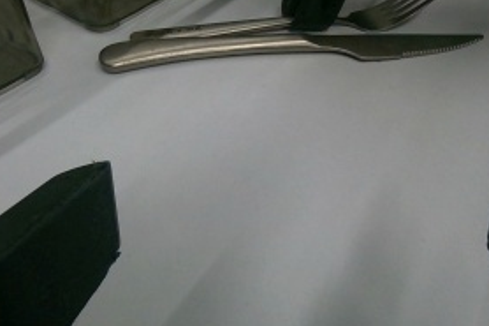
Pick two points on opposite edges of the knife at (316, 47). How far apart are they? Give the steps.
Actual size ≈ 22.6 cm
Opposite edges: (99, 57), (477, 41)
Size in the image = √((477 - 99)² + (57 - 41)²) = 378 px
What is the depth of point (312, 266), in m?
0.136
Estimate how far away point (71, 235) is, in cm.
7.3
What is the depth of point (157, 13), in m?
0.226
